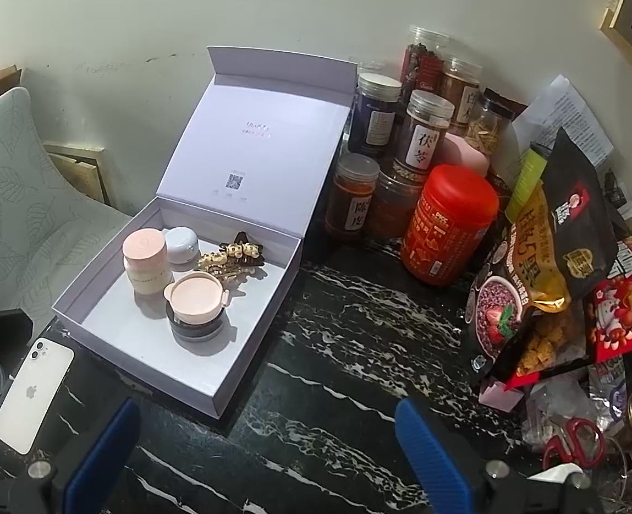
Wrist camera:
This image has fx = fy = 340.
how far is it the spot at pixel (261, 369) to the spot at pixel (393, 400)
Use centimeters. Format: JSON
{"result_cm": 15.3}
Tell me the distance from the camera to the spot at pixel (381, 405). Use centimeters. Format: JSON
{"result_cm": 34.2}
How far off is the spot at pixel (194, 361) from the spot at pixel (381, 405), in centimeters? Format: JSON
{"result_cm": 21.3}
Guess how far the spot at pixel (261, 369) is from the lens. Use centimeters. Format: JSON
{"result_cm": 35.1}
